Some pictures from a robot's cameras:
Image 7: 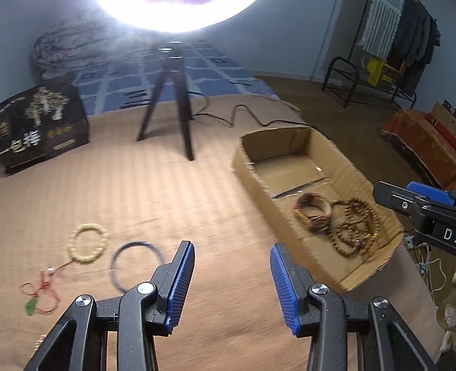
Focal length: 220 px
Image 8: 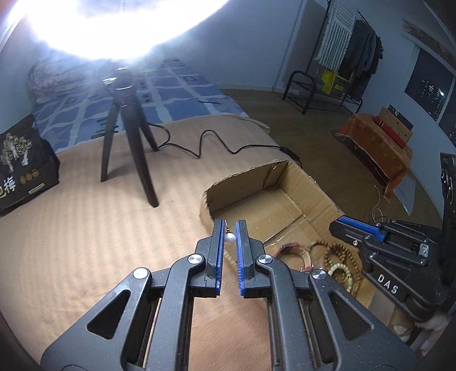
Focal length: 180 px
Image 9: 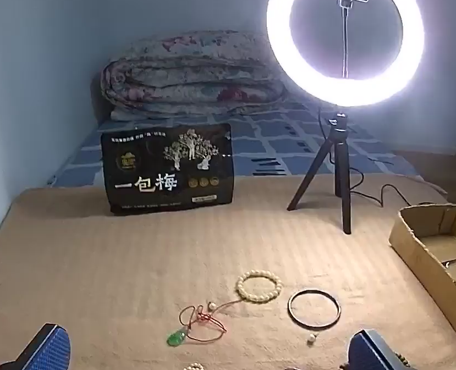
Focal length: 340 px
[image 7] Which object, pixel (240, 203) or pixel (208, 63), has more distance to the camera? pixel (208, 63)
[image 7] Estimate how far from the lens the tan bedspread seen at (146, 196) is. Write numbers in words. thirty centimetres
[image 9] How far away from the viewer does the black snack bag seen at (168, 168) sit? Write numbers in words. sixty centimetres
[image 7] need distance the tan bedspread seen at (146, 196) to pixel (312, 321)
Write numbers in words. twenty-nine centimetres
